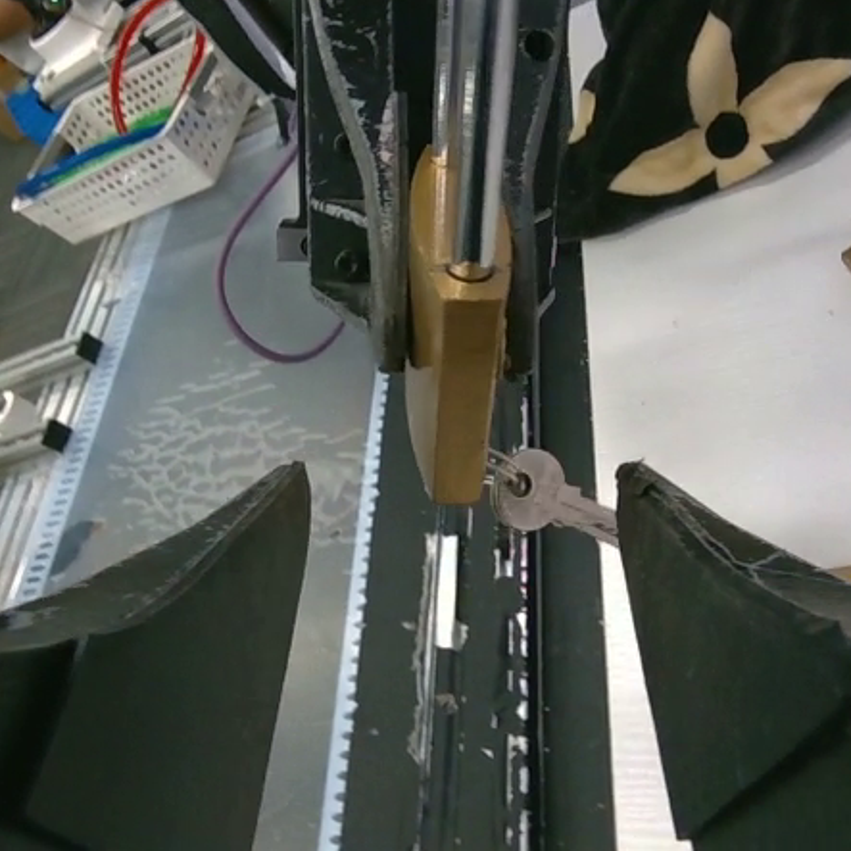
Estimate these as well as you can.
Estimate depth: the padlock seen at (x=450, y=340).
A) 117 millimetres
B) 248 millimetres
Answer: A
